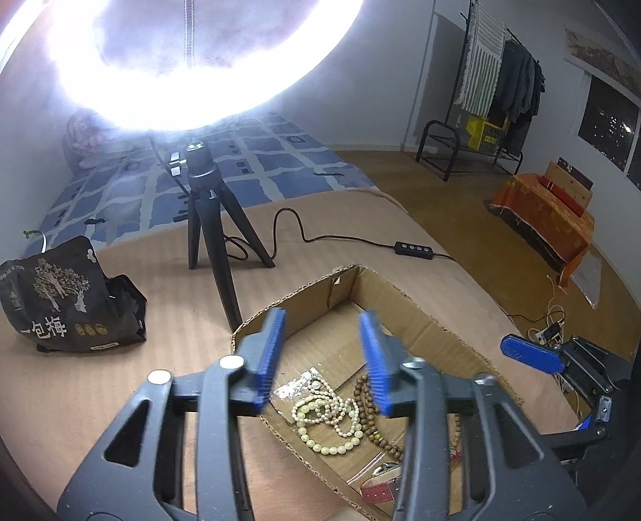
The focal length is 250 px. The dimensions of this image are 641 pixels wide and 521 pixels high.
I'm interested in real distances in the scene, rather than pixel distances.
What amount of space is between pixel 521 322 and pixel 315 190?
907 mm

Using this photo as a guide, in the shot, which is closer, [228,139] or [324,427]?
[324,427]

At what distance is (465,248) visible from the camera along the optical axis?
0.994m

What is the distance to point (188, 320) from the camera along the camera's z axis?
26.2 centimetres

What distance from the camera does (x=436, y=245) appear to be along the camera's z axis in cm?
43.9

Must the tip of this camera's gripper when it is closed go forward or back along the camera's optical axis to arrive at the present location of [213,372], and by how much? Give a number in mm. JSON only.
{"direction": "back", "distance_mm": 62}

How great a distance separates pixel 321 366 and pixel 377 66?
70.98 inches

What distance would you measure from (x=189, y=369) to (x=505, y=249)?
4.581 feet

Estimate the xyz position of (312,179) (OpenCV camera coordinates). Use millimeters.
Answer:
(-21, -180, 583)

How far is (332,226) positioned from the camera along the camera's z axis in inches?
16.94

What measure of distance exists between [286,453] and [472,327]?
293 mm

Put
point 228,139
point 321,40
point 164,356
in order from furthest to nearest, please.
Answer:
point 228,139, point 164,356, point 321,40

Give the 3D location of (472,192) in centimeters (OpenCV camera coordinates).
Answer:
(108.7, -43.8, 150.9)

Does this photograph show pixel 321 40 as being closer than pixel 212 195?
Yes

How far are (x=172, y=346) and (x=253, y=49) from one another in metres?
0.301

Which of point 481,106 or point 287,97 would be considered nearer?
point 287,97

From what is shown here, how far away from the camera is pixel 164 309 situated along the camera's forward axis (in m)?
0.266

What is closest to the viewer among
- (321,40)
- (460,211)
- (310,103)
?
(321,40)

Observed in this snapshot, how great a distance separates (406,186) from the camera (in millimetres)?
1379

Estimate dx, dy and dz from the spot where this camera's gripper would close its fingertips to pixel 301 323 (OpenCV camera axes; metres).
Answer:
(-0.022, 0.043, 0.133)

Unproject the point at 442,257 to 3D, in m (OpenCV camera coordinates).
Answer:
(0.216, 0.008, 0.407)

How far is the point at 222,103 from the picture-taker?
0.154 metres

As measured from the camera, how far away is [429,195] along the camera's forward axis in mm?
1334

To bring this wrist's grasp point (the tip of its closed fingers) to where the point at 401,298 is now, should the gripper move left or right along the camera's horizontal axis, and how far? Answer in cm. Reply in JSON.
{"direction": "right", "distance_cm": 8.6}

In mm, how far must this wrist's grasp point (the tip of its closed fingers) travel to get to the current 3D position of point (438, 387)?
77

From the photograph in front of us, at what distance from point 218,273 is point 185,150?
125 mm

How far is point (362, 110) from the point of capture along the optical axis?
1529 millimetres
